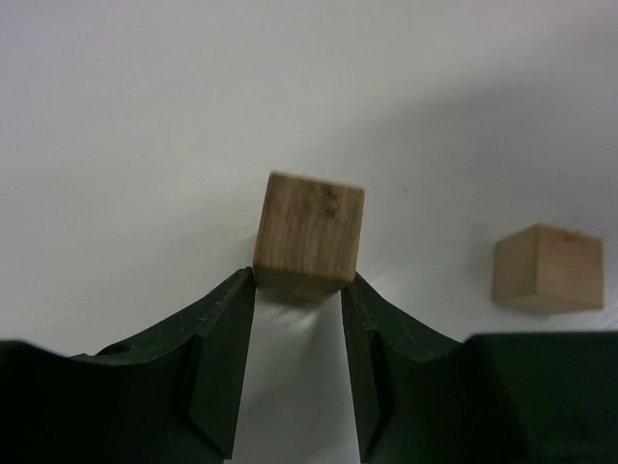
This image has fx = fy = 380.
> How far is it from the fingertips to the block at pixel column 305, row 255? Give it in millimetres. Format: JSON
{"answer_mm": 43}
